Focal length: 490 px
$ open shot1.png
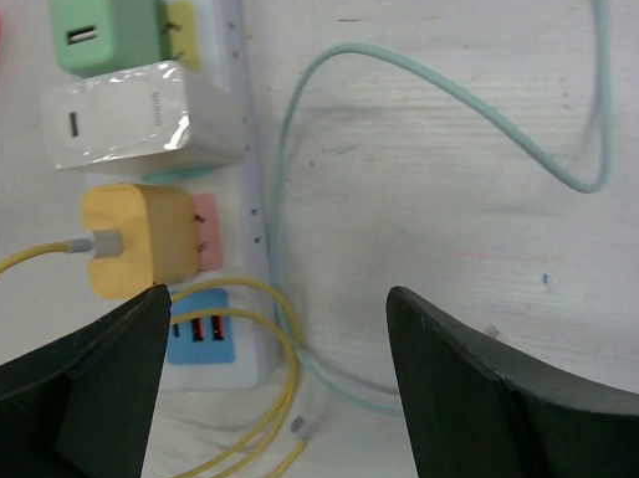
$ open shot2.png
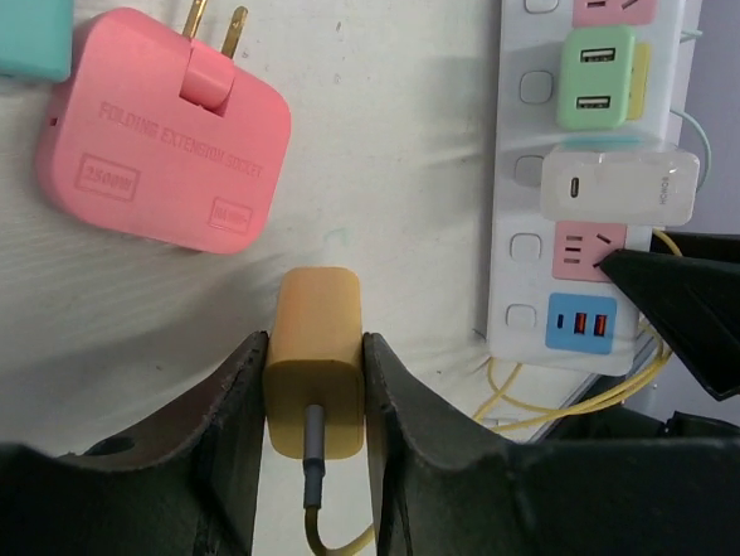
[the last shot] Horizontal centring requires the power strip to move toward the left.
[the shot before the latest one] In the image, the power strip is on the left.
